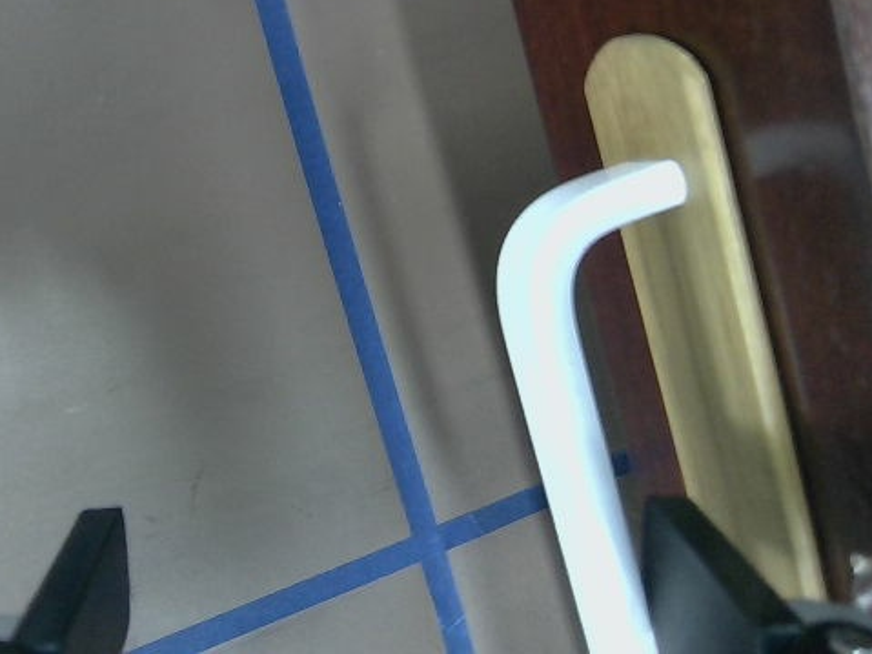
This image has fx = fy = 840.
**where's the handle located at column 557, row 226 from the tool tip, lateral vertical and depth
(Unit: m) Format: JSON Count right and down and forward as positive.**
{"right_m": 0.028, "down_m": -0.059, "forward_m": -0.017}

